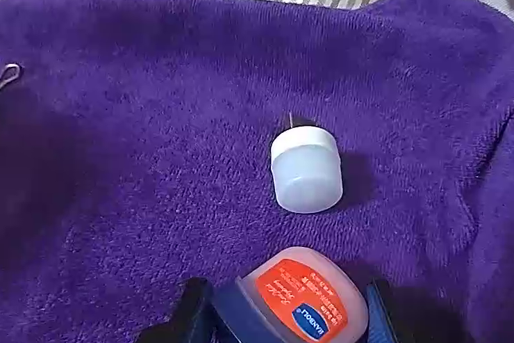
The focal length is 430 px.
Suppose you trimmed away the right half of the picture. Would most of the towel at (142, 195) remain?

yes

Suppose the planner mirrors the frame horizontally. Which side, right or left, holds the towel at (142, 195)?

right

